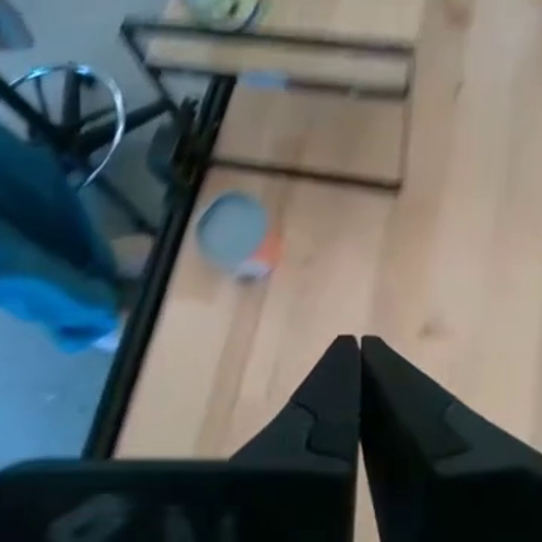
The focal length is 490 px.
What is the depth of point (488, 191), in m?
0.446
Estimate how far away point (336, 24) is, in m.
0.346
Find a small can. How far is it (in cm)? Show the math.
Pixel: (238, 241)
Edges: (217, 198), (257, 277)
Span in the image = √((257 − 217)² + (277 − 198)²) = 89 px
True span ≈ 7.7 cm
Distance = focal length × true span / span in the image = 490 × 7.7 / 89 = 42.4 cm
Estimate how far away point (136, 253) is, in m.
1.307
